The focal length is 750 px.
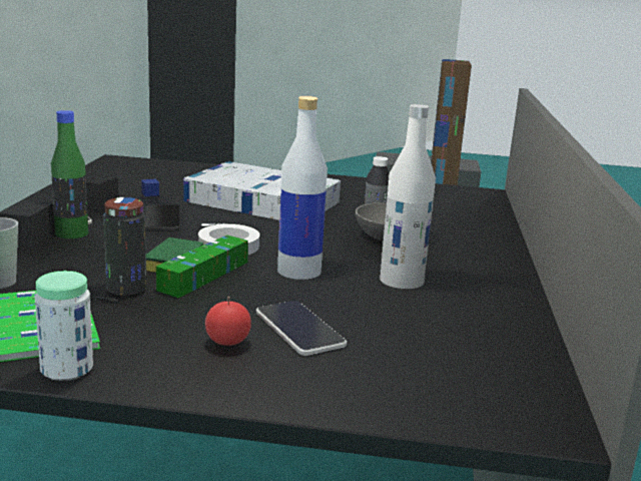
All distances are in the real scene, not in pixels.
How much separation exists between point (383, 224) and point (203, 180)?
43.6 cm

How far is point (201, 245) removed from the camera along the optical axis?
133.7 cm

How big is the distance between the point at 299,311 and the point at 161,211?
0.54m

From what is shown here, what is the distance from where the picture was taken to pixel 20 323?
1042 millimetres

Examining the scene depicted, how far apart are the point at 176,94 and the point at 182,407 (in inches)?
81.57

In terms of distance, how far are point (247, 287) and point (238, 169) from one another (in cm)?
56.3

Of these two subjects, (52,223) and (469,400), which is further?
(52,223)

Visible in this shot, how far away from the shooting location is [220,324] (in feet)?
3.30

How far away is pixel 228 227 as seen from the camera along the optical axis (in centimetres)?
143.6

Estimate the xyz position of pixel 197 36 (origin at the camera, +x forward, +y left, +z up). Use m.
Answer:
(2.706, 0.443, 0.736)

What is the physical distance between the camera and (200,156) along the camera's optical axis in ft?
9.36

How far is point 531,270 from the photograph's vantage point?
1380 mm

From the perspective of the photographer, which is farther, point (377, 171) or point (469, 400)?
point (377, 171)

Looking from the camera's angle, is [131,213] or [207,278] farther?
[207,278]

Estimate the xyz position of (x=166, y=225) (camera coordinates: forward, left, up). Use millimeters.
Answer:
(1472, 302, 29)

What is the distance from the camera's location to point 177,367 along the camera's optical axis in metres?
0.97

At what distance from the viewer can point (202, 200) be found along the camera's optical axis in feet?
5.37
